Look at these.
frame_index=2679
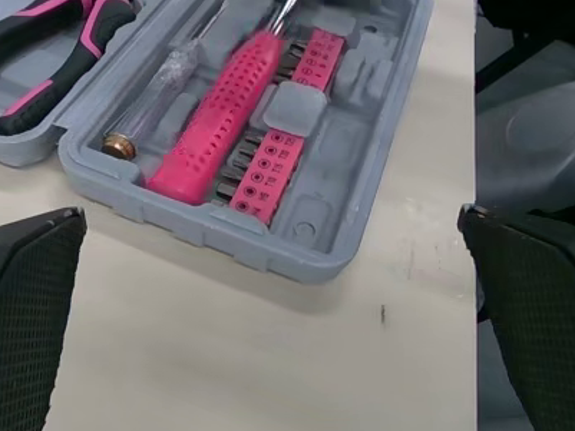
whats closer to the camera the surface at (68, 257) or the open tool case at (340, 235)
surface at (68, 257)

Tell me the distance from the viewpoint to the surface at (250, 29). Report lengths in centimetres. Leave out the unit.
27.2

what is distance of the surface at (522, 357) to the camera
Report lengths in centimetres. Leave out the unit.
8.7

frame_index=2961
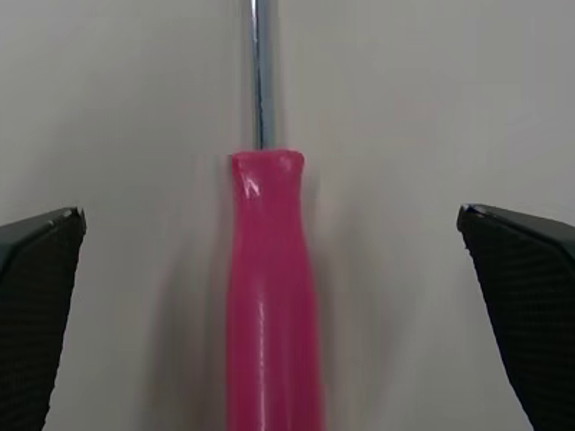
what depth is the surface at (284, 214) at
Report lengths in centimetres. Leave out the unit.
13.2

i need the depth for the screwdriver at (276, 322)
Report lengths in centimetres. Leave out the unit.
12.3

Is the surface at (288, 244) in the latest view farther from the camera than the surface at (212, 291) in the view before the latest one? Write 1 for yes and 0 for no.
0

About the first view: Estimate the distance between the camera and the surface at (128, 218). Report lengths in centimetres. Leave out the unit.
21.0

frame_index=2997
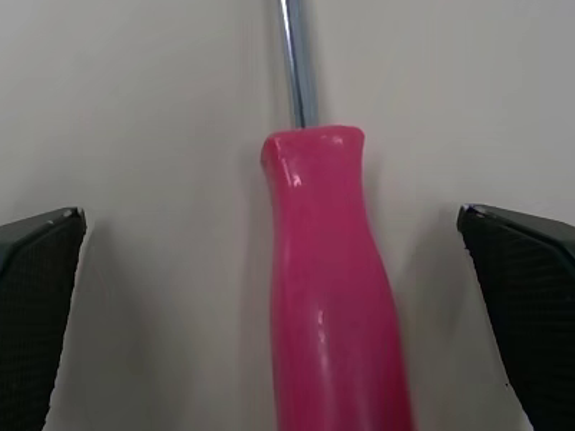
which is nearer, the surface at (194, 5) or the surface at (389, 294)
surface at (389, 294)

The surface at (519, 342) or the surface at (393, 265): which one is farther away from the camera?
surface at (393, 265)

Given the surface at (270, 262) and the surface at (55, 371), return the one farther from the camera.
surface at (270, 262)

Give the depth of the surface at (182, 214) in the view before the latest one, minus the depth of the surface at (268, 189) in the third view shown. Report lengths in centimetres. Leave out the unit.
3.4

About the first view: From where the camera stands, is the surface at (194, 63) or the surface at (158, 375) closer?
surface at (158, 375)

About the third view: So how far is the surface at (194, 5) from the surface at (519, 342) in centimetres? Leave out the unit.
9.2

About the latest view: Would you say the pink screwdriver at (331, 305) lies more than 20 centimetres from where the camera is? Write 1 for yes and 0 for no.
0

